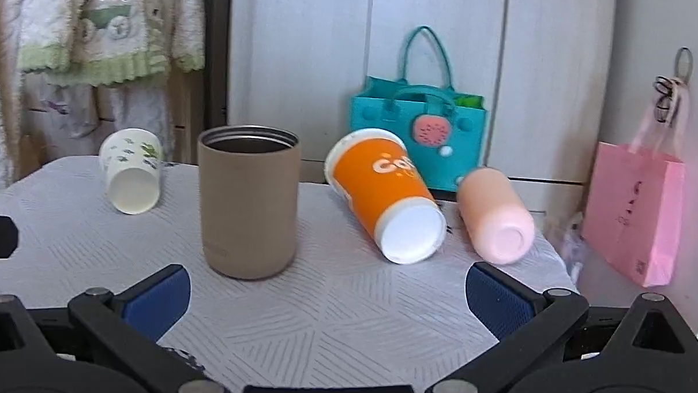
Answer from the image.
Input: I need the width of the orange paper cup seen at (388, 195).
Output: 6.8 centimeters
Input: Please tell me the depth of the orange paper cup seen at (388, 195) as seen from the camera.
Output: 35.2 centimeters
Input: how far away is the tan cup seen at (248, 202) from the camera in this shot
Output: 28.5 centimeters
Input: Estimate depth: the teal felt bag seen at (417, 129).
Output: 87.4 centimeters
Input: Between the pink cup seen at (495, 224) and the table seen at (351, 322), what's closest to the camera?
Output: the table
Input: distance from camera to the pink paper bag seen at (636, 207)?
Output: 74.7 centimeters
